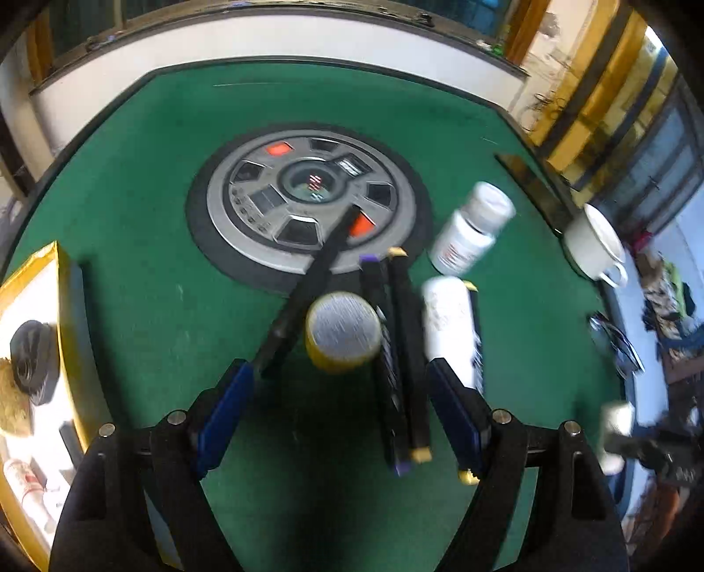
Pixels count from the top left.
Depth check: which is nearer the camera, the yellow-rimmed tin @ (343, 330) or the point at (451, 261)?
The yellow-rimmed tin @ (343, 330).

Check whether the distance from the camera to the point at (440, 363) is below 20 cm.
Yes.

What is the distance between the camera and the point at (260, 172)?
Roughly 22.5 cm.

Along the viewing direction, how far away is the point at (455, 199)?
Roughly 25.6 cm.

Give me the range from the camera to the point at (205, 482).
Roughly 11.4 cm.

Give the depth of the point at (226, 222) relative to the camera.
Roughly 19.5 cm.

